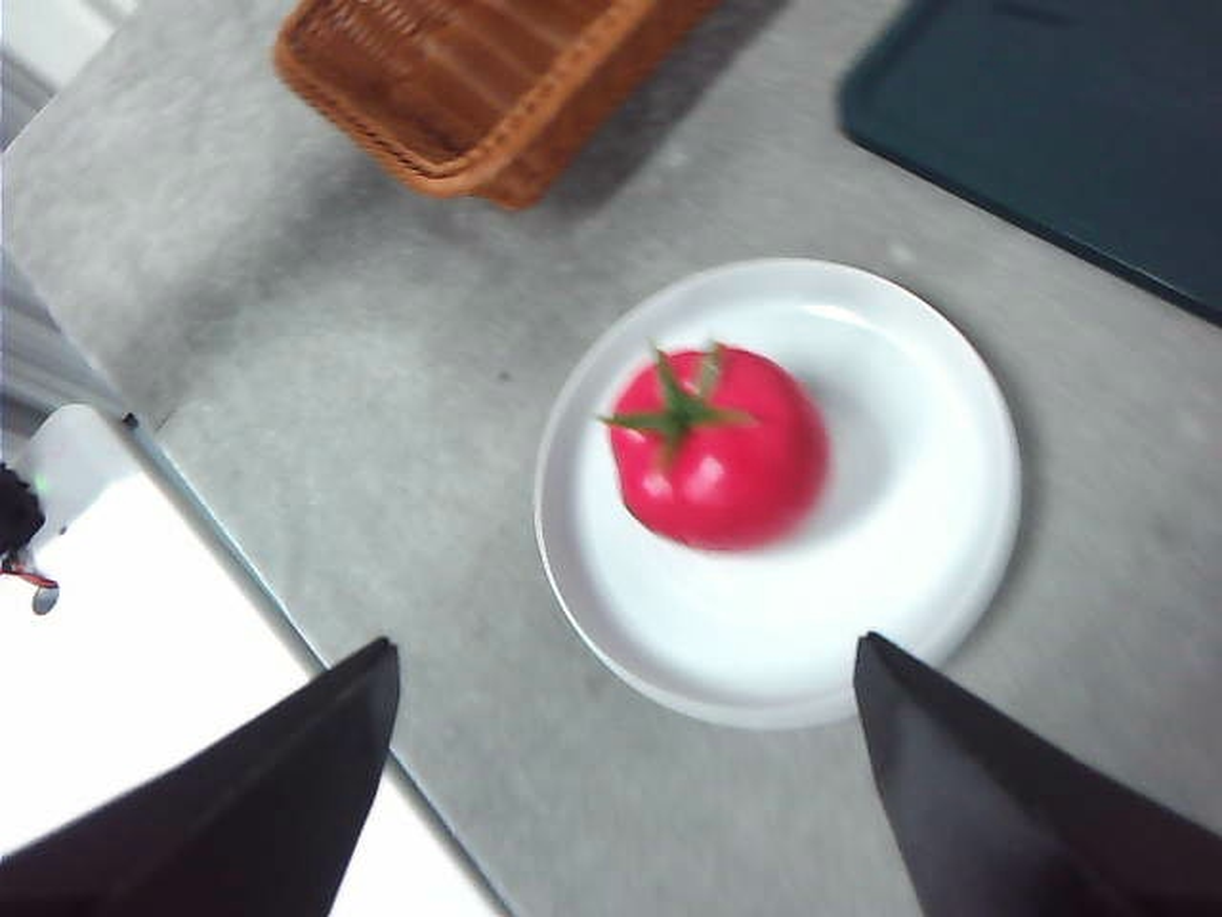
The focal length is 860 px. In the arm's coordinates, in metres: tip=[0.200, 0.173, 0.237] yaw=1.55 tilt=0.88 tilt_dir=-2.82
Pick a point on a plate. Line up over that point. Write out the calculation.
Plate: pixel (917, 554)
Spot straight below the gripper: (852, 787)
Offset right in the image: about 0.033 m
Offset up in the image: about 0.078 m
Image right, in the arm's axes = (cos(yaw), sin(yaw)) = (cos(1.55), sin(1.55)) = (0.021, 1.000)
Image up, in the arm's axes = (-sin(yaw), cos(yaw)) = (-1.000, 0.021)
Move = offset right * image right + offset up * image up = 0.033 * (0.021, 1.000) + 0.078 * (-1.000, 0.021) = (-0.077, 0.035) m
Target = tip + move = (0.200, 0.173) + (-0.077, 0.035) = (0.123, 0.208) m
Distance to move = sqrt((-0.077)^2 + 0.035^2) = 0.085 m
Lined up to begin with (within 0.02 m)? 0.085 >= 0.02, so no
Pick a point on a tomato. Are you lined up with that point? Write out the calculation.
Tomato: pixel (720, 449)
Spot straight below the gripper: (852, 787)
Offset right in the image: about -0.022 m
Offset up in the image: about 0.102 m
Image right, in the arm's axes = (cos(yaw), sin(yaw)) = (cos(1.55), sin(1.55)) = (0.021, 1.000)
Image up, in the arm's axes = (-sin(yaw), cos(yaw)) = (-1.000, 0.021)
Move = offset right * image right + offset up * image up = -0.022 * (0.021, 1.000) + 0.102 * (-1.000, 0.021) = (-0.102, -0.020) m
Target = tip + move = (0.200, 0.173) + (-0.102, -0.020) = (0.098, 0.153) m
Distance to move = sqrt((-0.102)^2 + (-0.020)^2) = 0.104 m
Lined up (within 0.02 m)? 0.104 >= 0.02, so no
